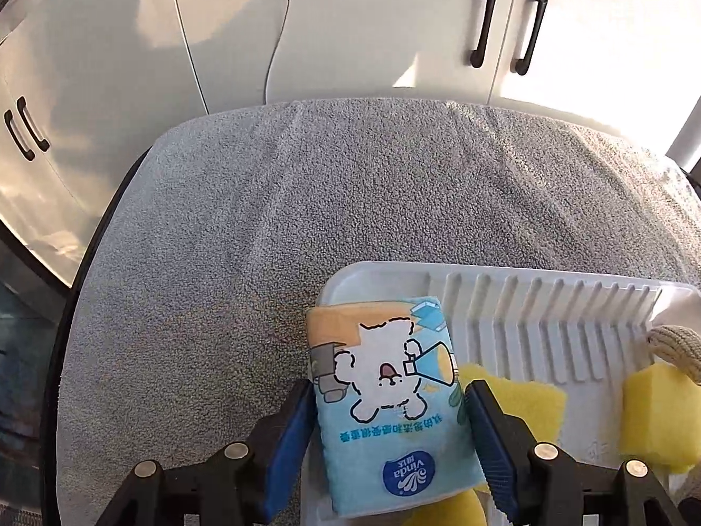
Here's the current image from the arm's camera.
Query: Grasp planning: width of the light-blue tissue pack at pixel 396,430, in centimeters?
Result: Just about 4.9 cm.
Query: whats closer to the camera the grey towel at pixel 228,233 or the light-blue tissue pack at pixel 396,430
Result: The light-blue tissue pack is nearer.
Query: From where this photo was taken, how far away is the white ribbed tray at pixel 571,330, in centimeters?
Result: Roughly 17.5 cm.
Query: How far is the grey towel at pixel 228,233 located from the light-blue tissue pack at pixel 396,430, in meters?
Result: Somewhere around 0.173 m.
